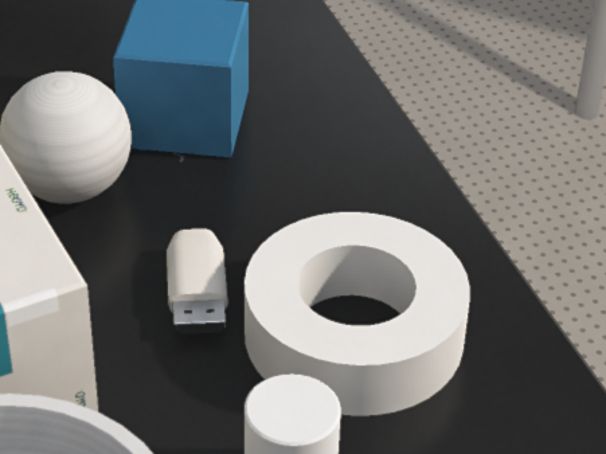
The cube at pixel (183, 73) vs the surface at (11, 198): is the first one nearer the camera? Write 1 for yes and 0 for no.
0
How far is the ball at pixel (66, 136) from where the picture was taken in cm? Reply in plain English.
44.5 centimetres from the camera.
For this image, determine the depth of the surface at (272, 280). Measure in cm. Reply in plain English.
Maybe 42.0 centimetres.
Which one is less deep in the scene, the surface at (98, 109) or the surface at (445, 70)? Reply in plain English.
It looks like the surface at (98, 109) is nearer.
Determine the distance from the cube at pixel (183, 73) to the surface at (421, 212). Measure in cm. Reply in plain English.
Somewhere around 8.4 centimetres.
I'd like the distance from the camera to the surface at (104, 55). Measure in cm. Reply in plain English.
Roughly 53.3 centimetres.
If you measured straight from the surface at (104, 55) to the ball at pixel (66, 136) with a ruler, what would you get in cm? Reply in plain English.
Best guess: 9.4 centimetres.
